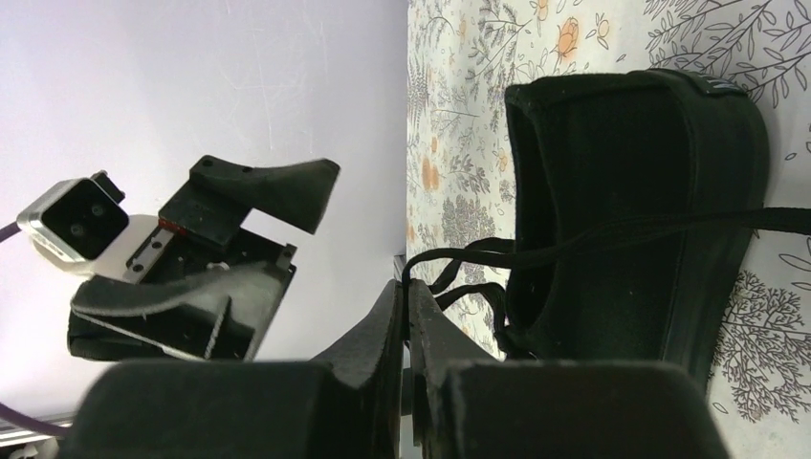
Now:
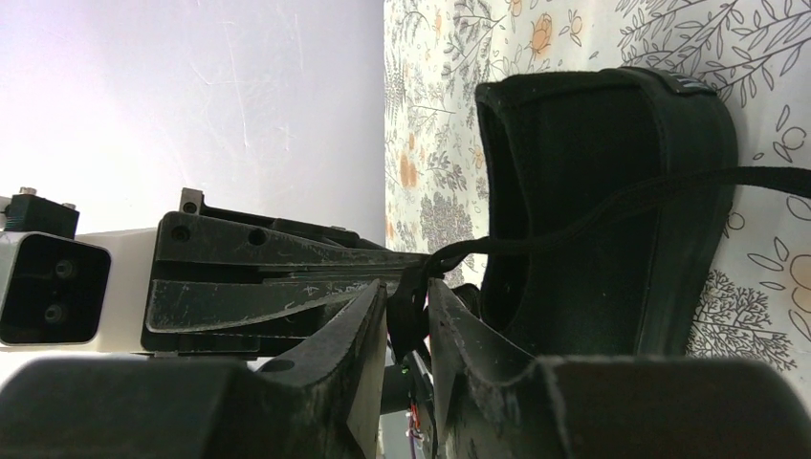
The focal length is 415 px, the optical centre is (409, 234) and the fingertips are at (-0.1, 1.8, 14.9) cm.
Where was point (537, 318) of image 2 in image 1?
[563, 317]
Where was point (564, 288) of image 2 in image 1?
[590, 287]
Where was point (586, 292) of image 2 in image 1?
[613, 291]
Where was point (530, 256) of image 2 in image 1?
[556, 256]
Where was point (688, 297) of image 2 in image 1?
[716, 299]
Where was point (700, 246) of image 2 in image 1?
[729, 247]
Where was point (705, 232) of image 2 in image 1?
[735, 233]
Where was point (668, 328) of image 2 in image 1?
[697, 329]
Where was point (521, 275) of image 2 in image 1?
[547, 274]
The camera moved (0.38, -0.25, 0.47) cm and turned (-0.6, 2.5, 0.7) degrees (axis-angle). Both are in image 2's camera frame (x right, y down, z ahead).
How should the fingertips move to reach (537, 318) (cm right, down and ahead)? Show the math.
Match in image 1: (563, 317)
Lens distortion: small
Corrected for the turn = (563, 317) rotated by (0.6, -2.5, -0.7) degrees = (543, 310)
Disparity in y = 310 − 318 = -8 px, too small to triangulate
Depth by eye ≈ 15.0 cm
Right of the camera = (x − centre x) × depth ÷ focal length = (537 − 409) × 15.0 ÷ 415 = 4.6 cm
Down from the camera = (y − centre y) × depth ÷ focal length = (318 − 234) × 15.0 ÷ 415 = 3.0 cm
From the fingertips = (right, down, depth) − fingertips = (4.6, 3.0, 15.0) − (-0.1, 1.8, 14.9) = (4.7, 1.2, 0.1) cm
Is that point where the fingertips would close? maybe
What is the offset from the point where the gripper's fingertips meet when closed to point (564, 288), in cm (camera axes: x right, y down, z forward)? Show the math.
Match in image 1: (590, 287)
Lens distortion: small
Corrected for the turn = (590, 287) rotated by (0.6, -2.5, -0.7) degrees = (569, 280)
Disparity in y = 280 − 288 = -8 px, too small to triangulate
Depth by eye ≈ 14.2 cm
Right of the camera = (x − centre x) × depth ÷ focal length = (564 − 409) × 14.2 ÷ 415 = 5.3 cm
Down from the camera = (y − centre y) × depth ÷ focal length = (288 − 234) × 14.2 ÷ 415 = 1.8 cm
From the fingertips = (right, down, depth) − fingertips = (5.3, 1.8, 14.2) − (-0.1, 1.8, 14.9) = (5.4, 0.0, -0.7) cm
Is that point where the fingertips would close? no
